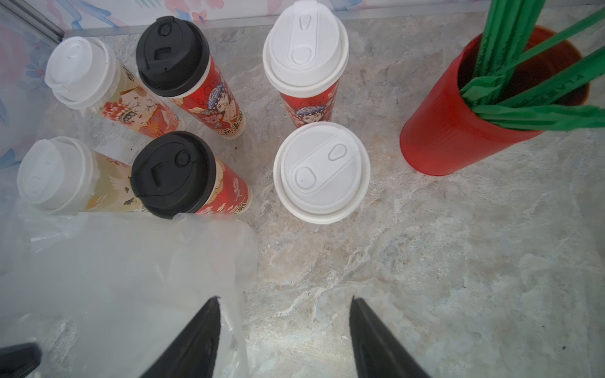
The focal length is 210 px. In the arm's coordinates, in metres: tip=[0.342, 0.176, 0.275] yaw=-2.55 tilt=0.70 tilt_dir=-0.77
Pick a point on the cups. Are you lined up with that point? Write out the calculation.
Cups: pixel (322, 172)
Spot straight below the gripper: (316, 258)
Offset right in the image ≈ 0.015 m
Offset up in the image ≈ 0.083 m
Image right, in the arm's axes = (cos(yaw), sin(yaw)) = (cos(-2.55), sin(-2.55)) = (-0.830, -0.558)
Image up, in the arm's axes = (-sin(yaw), cos(yaw)) = (0.558, -0.830)
Move = offset right * image right + offset up * image up = 0.015 * (-0.830, -0.558) + 0.083 * (0.558, -0.830) = (0.034, -0.077) m
Target = tip + move = (0.342, 0.176) + (0.034, -0.077) = (0.376, 0.099) m
Distance to move = sqrt(0.034^2 + (-0.077)^2) = 0.084 m
Lined up (within 0.02 m)? 0.084 >= 0.02, so no
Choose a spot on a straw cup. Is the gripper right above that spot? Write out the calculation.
Straw cup: pixel (458, 131)
Spot straight below the gripper: (316, 258)
Offset right in the image ≈ 0.157 m
Offset up in the image ≈ 0.135 m
Image right, in the arm's axes = (cos(yaw), sin(yaw)) = (cos(-2.55), sin(-2.55)) = (-0.830, -0.558)
Image up, in the arm's axes = (-sin(yaw), cos(yaw)) = (0.558, -0.830)
Move = offset right * image right + offset up * image up = 0.157 * (-0.830, -0.558) + 0.135 * (0.558, -0.830) = (-0.055, -0.200) m
Target = tip + move = (0.342, 0.176) + (-0.055, -0.200) = (0.287, -0.024) m
Distance to move = sqrt((-0.055)^2 + (-0.200)^2) = 0.207 m
Lined up (within 0.02 m)? 0.207 >= 0.02, so no
